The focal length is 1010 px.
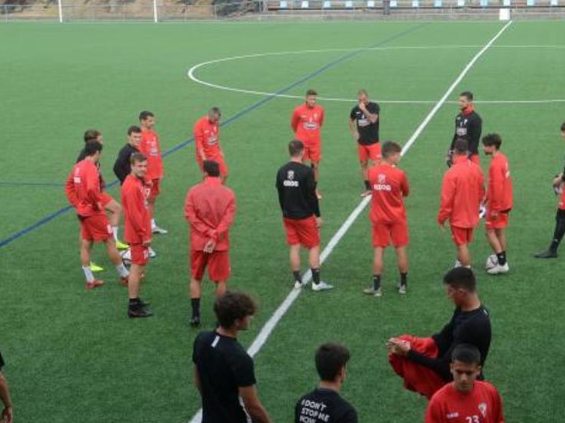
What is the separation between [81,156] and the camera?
13694 mm

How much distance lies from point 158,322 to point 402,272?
312 centimetres

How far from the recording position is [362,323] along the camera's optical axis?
11893 mm

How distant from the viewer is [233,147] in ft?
74.4

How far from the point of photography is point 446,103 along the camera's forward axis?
27.5 m

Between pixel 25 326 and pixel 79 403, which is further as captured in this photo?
pixel 25 326

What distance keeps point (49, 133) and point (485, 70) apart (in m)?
15.9

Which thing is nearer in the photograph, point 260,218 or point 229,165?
point 260,218

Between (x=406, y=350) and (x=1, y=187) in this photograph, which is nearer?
(x=406, y=350)

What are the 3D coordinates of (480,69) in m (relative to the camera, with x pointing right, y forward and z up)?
(6.86, 34.71, 4.95)

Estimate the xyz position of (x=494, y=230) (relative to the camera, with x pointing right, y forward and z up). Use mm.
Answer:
(2862, 13526, -256)

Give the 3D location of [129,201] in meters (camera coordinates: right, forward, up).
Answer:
(-1.82, 12.19, 0.12)

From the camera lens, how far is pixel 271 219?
16.7 metres

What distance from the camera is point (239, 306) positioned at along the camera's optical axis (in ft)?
23.5

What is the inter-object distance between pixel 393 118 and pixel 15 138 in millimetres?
9186

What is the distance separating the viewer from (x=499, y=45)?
42.7 meters

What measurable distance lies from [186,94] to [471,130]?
1533cm

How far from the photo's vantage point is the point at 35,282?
13.9 m

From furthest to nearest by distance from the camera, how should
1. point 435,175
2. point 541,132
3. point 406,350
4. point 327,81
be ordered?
point 327,81
point 541,132
point 435,175
point 406,350

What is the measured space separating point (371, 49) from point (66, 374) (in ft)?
109

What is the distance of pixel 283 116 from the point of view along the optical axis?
26386mm

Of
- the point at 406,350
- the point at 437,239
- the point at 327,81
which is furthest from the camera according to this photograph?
the point at 327,81

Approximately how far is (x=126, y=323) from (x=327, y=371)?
6.22 meters
